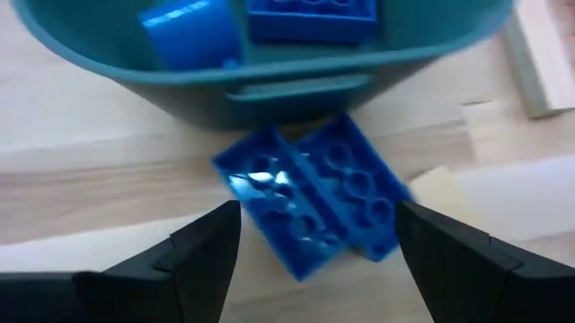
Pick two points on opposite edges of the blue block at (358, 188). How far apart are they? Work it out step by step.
Real size ~ 2.9 cm
Edge pixels: (337, 202), (389, 169)
Size in the image = sqrt((389 - 337)**2 + (202 - 169)**2) = 62 px
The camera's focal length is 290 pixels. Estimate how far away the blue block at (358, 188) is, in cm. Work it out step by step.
Depth = focal length * real size / size in the image = 290 * 2.9 / 62 = 13.6 cm
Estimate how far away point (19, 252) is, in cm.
13.0
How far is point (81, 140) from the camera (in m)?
0.143
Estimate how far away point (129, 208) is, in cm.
13.9
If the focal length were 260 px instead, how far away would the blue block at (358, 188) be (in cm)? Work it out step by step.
Depth = focal length * real size / size in the image = 260 * 2.9 / 62 = 12.2 cm
